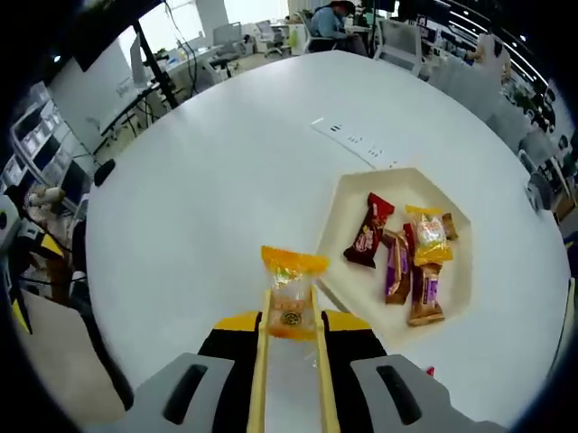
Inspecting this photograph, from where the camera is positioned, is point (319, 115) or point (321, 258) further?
point (319, 115)

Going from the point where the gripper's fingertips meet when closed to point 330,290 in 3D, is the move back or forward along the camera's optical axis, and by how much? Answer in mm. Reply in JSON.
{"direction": "forward", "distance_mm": 45}

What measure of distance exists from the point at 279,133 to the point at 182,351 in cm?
36.3

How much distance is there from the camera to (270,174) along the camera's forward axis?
0.27 meters

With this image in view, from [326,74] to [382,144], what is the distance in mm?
356

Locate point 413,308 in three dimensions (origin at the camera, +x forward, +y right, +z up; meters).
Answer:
(0.159, 0.129, -0.092)

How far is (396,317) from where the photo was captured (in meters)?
0.16

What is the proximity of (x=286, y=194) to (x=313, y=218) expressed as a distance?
0.05m

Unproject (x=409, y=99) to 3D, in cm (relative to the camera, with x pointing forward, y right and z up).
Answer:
(36.4, 31.7, 33.4)

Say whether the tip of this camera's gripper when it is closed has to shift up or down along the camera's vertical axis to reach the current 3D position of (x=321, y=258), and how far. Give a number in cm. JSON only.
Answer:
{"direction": "up", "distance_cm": 2.8}

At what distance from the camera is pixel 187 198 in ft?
0.87

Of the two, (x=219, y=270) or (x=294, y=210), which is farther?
(x=294, y=210)

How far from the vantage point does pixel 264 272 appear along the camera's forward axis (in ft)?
0.68

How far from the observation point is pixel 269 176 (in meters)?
0.27

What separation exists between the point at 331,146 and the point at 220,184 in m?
0.18

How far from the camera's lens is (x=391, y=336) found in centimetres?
15.8

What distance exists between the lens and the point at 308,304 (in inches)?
4.71

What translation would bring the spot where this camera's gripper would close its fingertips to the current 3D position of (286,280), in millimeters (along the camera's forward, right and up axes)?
(2, -15, 15)

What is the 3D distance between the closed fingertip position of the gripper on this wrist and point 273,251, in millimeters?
45

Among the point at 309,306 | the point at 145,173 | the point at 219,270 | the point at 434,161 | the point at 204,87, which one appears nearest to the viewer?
the point at 309,306

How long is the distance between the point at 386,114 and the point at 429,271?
33.7cm

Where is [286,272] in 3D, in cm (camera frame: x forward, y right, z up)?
(13.3, -0.4, -3.6)

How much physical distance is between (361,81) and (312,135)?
32.5 centimetres

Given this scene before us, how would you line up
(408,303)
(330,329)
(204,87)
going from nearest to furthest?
(330,329) < (408,303) < (204,87)

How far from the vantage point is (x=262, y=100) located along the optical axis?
0.38 meters

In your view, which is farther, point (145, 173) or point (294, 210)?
point (145, 173)

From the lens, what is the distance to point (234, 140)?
314mm
